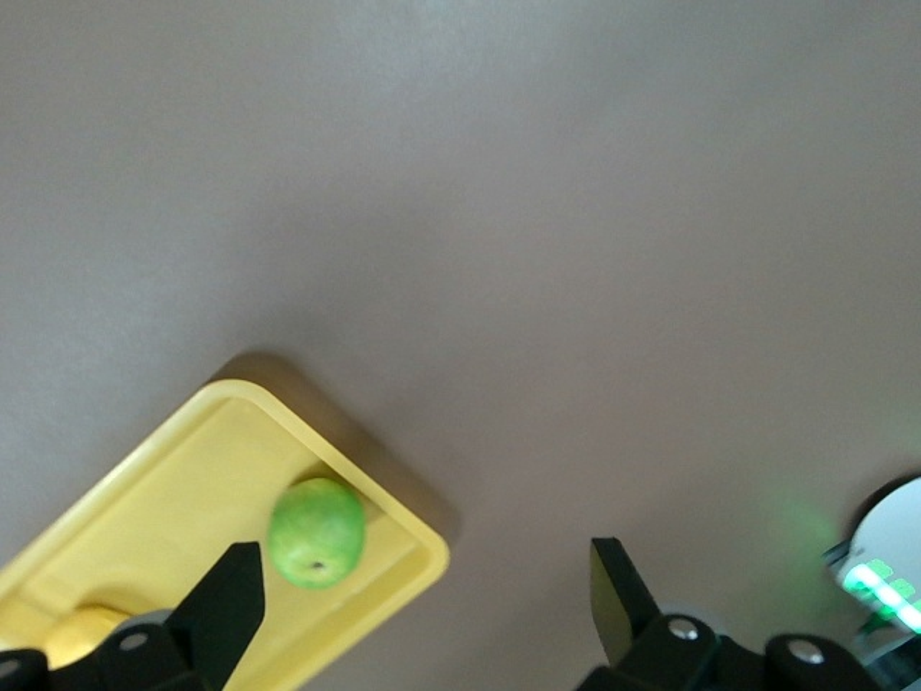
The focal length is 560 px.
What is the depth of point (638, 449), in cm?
52.0
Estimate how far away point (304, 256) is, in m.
0.409
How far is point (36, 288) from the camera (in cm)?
39.1
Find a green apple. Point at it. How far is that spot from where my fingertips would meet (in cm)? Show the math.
Where the fingertips would meet: at (426, 550), depth: about 16.4 cm
Green apple: at (318, 517), depth: about 42.6 cm
Forward = object depth - fingertip depth = 42.6 - 16.4 = 26.2 cm
Right of the fingertips: about -10.0 cm
Down from the fingertips: about 7.0 cm
Distance = sqrt(forward^2 + right^2 + down^2) = sqrt(26.2^2 + (-10.0)^2 + 7.0^2) = 28.9 cm
